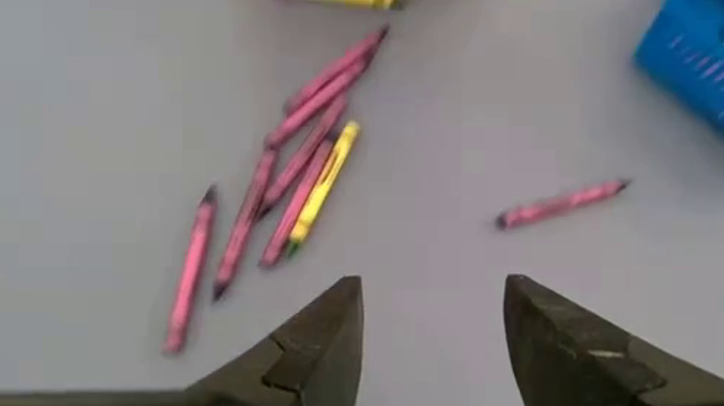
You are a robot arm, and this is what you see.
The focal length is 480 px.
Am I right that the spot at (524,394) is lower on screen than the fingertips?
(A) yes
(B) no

(A)

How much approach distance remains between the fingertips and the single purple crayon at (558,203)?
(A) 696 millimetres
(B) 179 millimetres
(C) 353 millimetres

(B)

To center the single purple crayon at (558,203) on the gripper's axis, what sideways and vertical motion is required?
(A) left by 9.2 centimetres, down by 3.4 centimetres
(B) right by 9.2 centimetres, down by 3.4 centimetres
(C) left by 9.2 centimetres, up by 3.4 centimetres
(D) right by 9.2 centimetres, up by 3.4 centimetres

(B)

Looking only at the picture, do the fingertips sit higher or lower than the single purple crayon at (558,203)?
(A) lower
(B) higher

(A)

